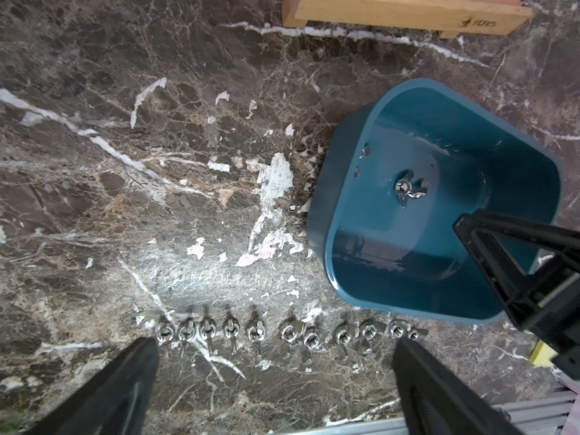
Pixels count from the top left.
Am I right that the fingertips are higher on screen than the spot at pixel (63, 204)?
no
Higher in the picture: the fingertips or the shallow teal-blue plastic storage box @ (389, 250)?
the shallow teal-blue plastic storage box @ (389, 250)
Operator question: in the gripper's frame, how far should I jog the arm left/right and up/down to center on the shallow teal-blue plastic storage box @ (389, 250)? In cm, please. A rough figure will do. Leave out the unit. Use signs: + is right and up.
(13, -8)
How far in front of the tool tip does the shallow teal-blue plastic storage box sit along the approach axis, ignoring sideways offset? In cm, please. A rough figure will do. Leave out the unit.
17
